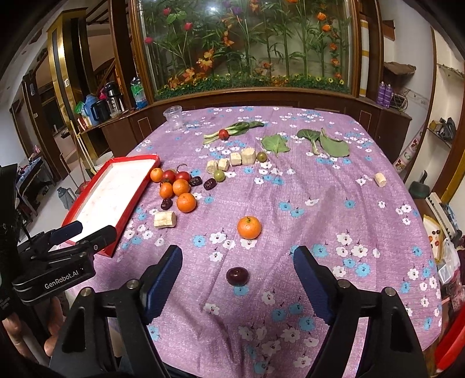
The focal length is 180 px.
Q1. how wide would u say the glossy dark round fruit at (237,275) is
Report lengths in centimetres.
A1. 3.0 cm

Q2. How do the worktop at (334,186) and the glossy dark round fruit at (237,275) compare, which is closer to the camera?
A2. the glossy dark round fruit

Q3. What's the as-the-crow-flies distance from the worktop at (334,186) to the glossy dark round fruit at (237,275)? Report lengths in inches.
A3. 10.5 in

